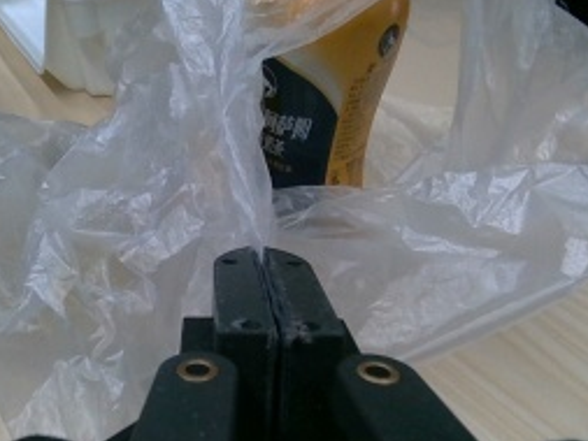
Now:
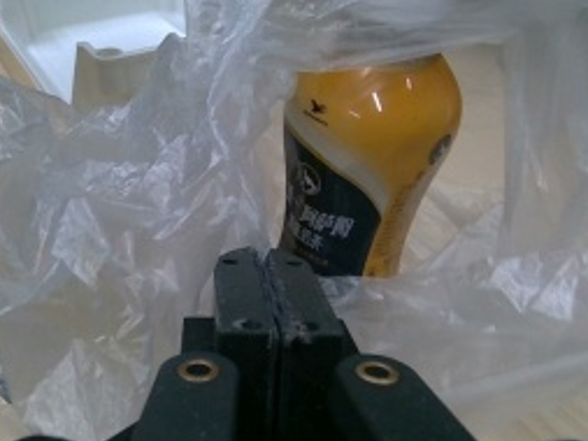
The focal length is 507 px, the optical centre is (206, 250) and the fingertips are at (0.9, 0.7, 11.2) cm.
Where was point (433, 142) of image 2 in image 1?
[381, 32]
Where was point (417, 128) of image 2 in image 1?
[364, 20]
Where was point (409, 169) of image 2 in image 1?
[360, 61]
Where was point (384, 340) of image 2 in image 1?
[342, 257]
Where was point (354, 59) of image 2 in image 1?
out of view
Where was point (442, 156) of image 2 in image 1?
[393, 49]
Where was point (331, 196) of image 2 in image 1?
[288, 95]
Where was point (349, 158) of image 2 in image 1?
[302, 54]
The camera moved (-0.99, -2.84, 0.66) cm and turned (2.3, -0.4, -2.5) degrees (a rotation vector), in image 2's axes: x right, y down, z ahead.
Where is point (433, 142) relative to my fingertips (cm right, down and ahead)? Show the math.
In image 1: (381, 32)
Lens distortion: small
Corrected for the turn = (381, 32) rotated by (-2.3, 0.4, 2.5) degrees = (391, 63)
Parallax in y = 63 − 142 = -79 px
Pixels from centre = 63 − 250 = -187 px
Depth = (focal length × move down − pixels from centre × move ahead) / parallax = (507 × (-2.84) − (-187) × 0.66) / (-79) = (-1439.88 − (-123.42)) / (-79) = -1316.46 / (-79) = 16.7 cm
Right of the camera = (x − centre x) × depth / focal length = (433 − 206) × 16.7 / 507 = 7.5 cm
Down from the camera = (y − centre y) × depth / focal length = (142 − 250) × 16.7 / 507 = -3.6 cm
Offset = (right, down, depth) − fingertips = (7.5, -3.6, 16.7) − (0.9, 0.7, 11.2) = (6.6, -4.3, 5.5) cm
Between the fingers? no
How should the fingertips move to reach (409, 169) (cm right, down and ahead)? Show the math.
In image 1: (360, 61)
Lens distortion: small
Corrected for the turn = (360, 61) rotated by (-2.3, 0.4, 2.5) degrees = (369, 90)
Parallax in y = 90 − 169 = -79 px
Pixels from centre = 90 − 250 = -160 px
Depth = (focal length × move down − pixels from centre × move ahead) / parallax = (507 × (-2.84) − (-160) × 0.66) / (-79) = (-1439.88 − (-105.6)) / (-79) = -1334.28 / (-79) = 16.9 cm
Right of the camera = (x − centre x) × depth / focal length = (409 − 206) × 16.9 / 507 = 6.8 cm
Down from the camera = (y − centre y) × depth / focal length = (169 − 250) × 16.9 / 507 = -2.7 cm
Offset = (right, down, depth) − fingertips = (6.8, -2.7, 16.9) − (0.9, 0.7, 11.2) = (5.9, -3.4, 5.7) cm
Between the fingers? no
